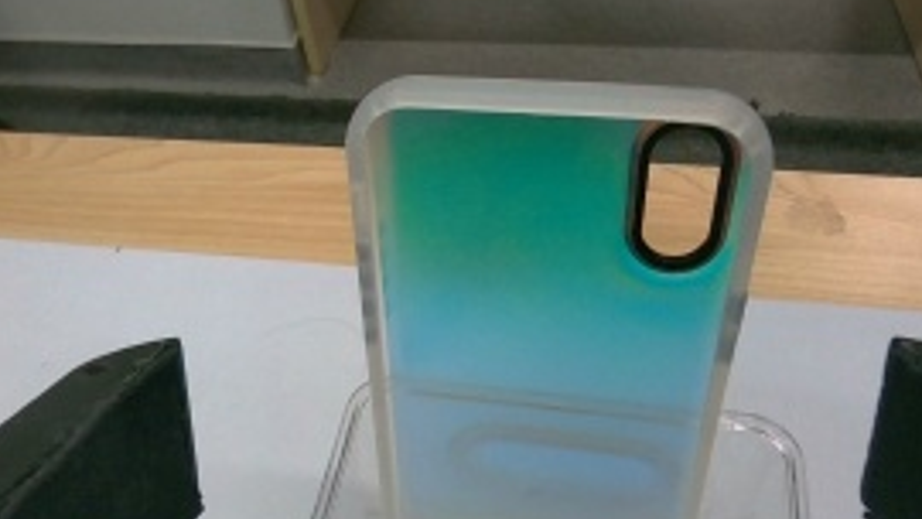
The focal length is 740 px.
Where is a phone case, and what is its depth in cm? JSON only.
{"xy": [551, 332], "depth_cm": 15.3}
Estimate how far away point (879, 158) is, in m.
1.260
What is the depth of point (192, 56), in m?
1.494
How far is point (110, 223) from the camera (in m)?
0.357
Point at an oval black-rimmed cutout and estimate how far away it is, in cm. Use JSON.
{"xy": [674, 261], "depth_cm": 14.1}
